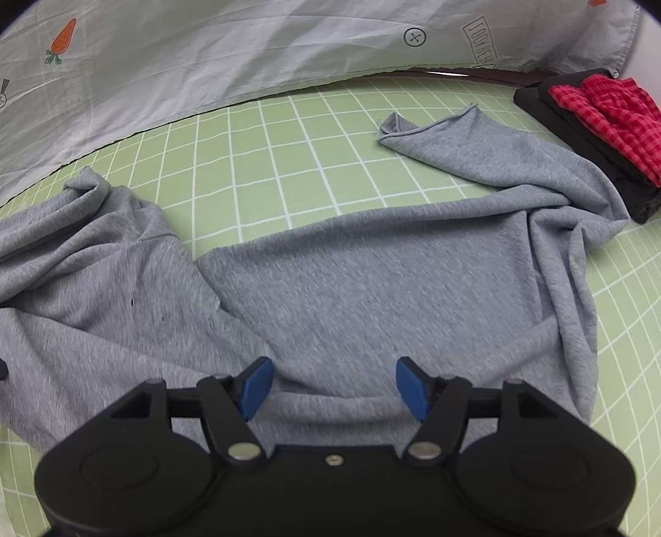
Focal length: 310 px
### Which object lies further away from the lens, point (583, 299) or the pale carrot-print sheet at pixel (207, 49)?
the pale carrot-print sheet at pixel (207, 49)

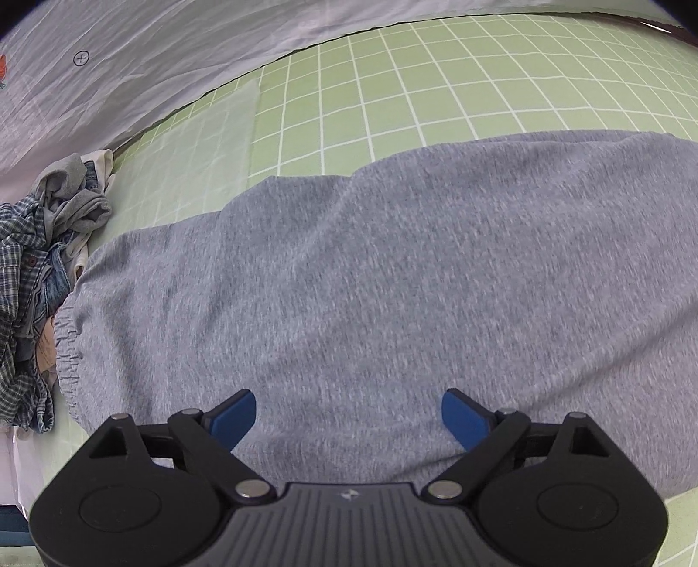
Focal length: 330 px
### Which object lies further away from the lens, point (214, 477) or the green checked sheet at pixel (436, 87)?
the green checked sheet at pixel (436, 87)

